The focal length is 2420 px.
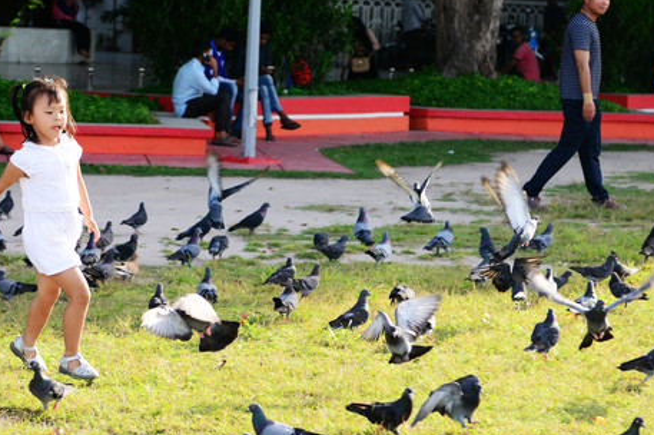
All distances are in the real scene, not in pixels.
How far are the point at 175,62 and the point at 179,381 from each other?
29451 mm

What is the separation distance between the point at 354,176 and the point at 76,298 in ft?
56.2

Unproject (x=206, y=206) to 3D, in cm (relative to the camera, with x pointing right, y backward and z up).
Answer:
(-120, -2414, 11)

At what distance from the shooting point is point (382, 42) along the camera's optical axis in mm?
52264

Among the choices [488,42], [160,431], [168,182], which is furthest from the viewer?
[488,42]

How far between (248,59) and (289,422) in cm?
1856

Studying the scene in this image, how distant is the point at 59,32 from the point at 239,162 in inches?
772

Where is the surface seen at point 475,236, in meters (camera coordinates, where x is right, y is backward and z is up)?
(1.30, -21.16, -0.17)

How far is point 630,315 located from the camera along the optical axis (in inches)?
616

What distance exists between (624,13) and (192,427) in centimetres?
3872

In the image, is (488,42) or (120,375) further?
(488,42)

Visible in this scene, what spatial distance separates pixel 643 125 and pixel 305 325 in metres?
26.1

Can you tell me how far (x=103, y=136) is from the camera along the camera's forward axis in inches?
1223

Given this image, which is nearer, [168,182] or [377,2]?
[168,182]

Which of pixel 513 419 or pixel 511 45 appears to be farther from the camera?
pixel 511 45

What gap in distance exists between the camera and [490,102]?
133 feet

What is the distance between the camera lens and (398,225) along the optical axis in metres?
22.4

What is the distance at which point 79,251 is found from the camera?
17181 millimetres

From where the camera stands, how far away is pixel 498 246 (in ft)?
65.3

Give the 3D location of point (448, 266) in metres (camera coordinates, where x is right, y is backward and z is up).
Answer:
(0.93, -18.52, -0.38)

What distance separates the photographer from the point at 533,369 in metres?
13.0

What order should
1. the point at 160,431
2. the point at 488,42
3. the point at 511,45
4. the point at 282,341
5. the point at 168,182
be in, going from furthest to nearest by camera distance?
1. the point at 511,45
2. the point at 488,42
3. the point at 168,182
4. the point at 282,341
5. the point at 160,431

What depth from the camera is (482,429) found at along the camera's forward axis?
11.0 meters
